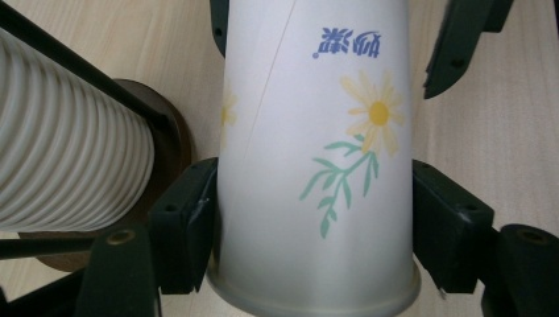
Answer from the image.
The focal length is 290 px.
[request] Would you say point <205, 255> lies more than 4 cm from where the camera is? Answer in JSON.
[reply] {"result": true}
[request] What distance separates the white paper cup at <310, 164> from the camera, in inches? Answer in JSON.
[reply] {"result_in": 2.2}
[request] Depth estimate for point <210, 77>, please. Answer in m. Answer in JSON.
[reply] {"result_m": 0.170}
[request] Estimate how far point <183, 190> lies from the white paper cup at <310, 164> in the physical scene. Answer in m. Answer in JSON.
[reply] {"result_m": 0.034}
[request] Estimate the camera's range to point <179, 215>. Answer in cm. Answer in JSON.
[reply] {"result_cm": 6.1}
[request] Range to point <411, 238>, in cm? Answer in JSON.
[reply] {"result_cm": 6.8}
